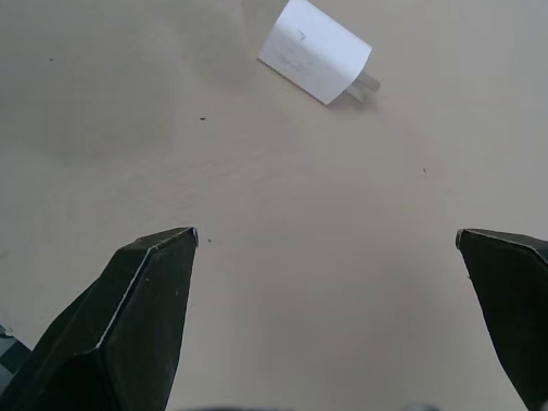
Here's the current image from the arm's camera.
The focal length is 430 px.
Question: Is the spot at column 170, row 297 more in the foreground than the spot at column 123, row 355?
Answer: No.

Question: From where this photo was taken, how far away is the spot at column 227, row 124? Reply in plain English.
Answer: It's about 8.1 inches away.

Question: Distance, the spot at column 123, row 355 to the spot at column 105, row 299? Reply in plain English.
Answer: About 0.3 inches apart.

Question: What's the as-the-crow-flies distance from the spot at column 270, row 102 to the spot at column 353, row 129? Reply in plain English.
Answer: About 1.9 inches.

